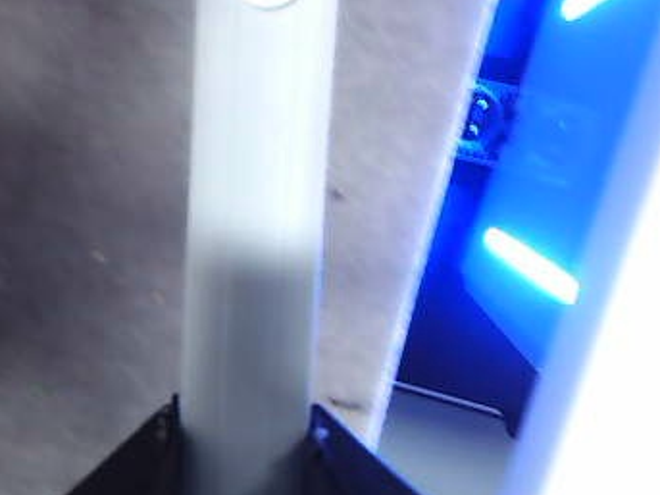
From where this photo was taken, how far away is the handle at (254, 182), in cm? 10.8 centimetres
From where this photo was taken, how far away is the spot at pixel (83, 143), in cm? 18.4 centimetres
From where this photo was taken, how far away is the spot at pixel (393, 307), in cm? 19.8 centimetres
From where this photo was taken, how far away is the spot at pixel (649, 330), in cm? 20.7 centimetres
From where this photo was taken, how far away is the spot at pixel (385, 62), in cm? 19.1 centimetres
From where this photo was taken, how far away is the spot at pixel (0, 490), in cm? 19.1 centimetres
